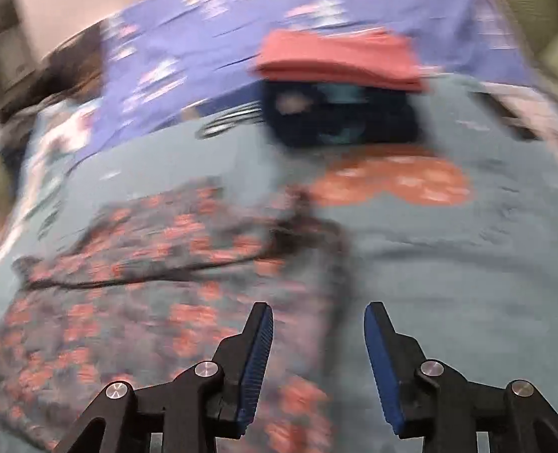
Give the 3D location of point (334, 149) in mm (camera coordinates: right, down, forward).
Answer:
(62, -88, 344)

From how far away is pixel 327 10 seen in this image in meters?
0.789

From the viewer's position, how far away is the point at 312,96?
1.050ft

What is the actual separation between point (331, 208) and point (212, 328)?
150mm

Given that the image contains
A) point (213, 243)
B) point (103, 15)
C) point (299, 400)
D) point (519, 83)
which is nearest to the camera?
point (299, 400)

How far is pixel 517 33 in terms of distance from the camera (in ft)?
2.040

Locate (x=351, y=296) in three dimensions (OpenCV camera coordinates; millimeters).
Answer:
(51, 50, 214)

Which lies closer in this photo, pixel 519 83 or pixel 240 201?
pixel 240 201

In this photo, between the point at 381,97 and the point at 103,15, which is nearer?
the point at 381,97

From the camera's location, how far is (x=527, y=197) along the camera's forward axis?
25.6 cm

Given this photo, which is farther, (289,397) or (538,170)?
(538,170)

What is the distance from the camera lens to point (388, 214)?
0.862ft

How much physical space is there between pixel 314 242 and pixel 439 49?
759 mm

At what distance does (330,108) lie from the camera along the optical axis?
0.328 metres

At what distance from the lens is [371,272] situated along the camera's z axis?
0.226 meters

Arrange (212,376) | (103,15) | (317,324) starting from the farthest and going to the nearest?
(103,15) → (317,324) → (212,376)

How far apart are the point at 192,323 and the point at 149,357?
43 mm

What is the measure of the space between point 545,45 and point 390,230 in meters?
1.189

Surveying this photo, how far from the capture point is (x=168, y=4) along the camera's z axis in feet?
3.265

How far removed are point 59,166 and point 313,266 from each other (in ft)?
3.706

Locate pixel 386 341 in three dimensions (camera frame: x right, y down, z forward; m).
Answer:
(0.030, 0.033, 0.081)

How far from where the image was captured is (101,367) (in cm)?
20.1
